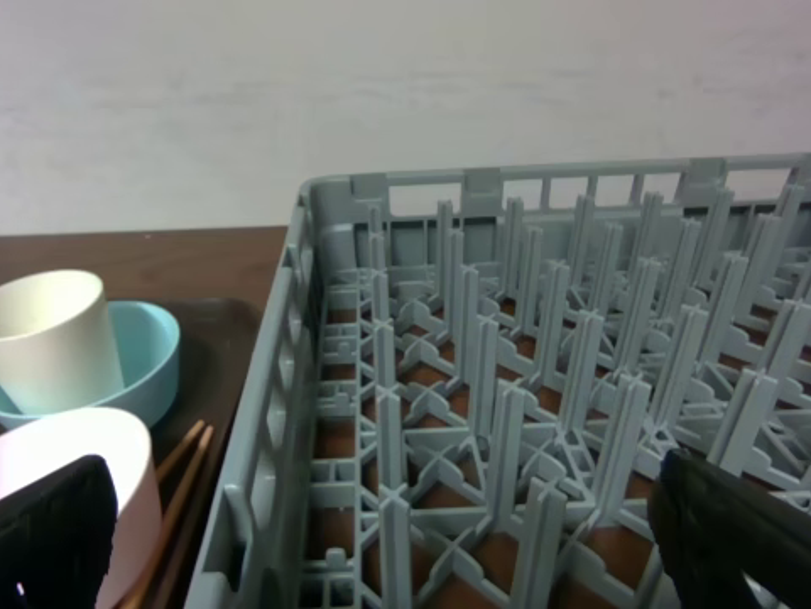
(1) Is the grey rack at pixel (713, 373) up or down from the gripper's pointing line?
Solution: To aim directly at the grey rack at pixel (713, 373), the end effector must shift, in its own frame, down.
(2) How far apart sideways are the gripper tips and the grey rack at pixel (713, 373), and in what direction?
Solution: Roughly 21.4 cm to the right for the grey rack at pixel (713, 373).
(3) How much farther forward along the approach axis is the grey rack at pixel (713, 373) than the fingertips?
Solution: 22.5 cm.
